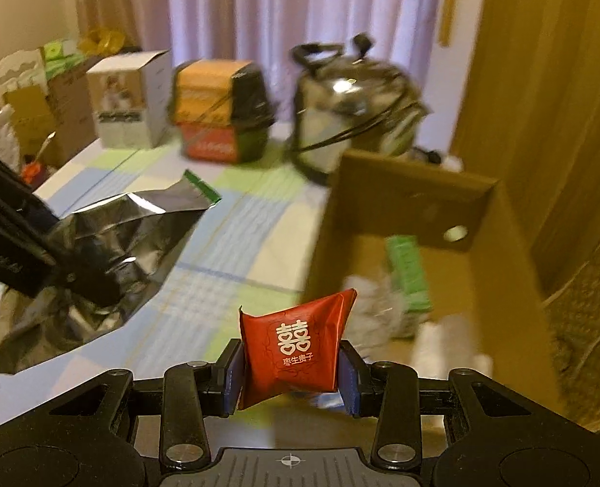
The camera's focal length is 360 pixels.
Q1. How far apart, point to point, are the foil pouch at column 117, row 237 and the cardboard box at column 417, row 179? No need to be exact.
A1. 368 millimeters

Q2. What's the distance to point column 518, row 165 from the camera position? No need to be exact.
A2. 688 millimeters

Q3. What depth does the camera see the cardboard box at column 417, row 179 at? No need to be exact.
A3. 440 millimeters

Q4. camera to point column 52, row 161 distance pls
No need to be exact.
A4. 1150 millimeters

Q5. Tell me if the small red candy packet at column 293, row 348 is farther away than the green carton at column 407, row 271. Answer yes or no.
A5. no

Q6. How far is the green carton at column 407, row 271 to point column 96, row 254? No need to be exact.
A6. 315 millimeters

